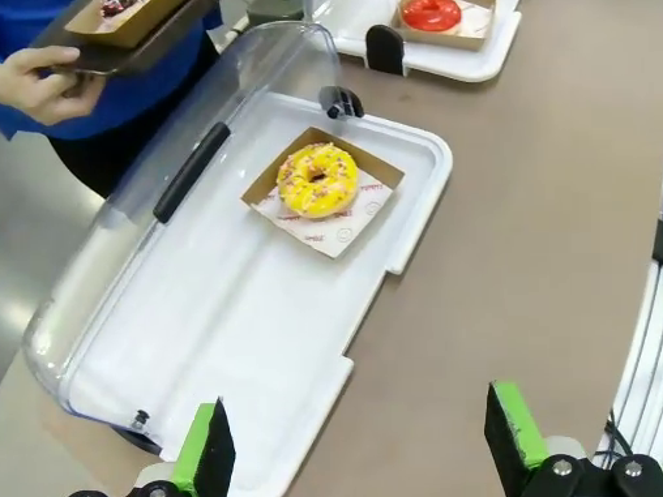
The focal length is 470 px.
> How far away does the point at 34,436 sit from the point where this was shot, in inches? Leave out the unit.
56.2
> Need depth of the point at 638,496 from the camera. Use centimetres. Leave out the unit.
7.4
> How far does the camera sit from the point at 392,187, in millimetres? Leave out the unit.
528
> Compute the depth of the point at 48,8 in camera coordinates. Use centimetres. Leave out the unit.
48.7
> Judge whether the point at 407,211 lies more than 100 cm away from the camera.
No
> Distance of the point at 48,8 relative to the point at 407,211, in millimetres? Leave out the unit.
534
